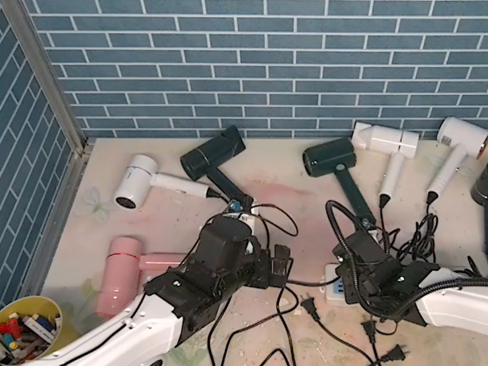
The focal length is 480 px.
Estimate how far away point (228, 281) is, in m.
0.681
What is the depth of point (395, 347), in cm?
88.9
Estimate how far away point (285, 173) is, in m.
1.165
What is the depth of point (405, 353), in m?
0.883
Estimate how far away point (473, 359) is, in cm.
88.7
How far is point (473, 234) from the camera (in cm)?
105.6
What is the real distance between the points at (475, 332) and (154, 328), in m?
0.376
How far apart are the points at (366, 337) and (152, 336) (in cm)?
48.3
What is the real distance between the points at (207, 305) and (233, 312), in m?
0.337
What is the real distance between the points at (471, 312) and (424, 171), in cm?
64.2
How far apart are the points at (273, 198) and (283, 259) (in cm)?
37.5
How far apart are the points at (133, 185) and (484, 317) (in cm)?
79.6
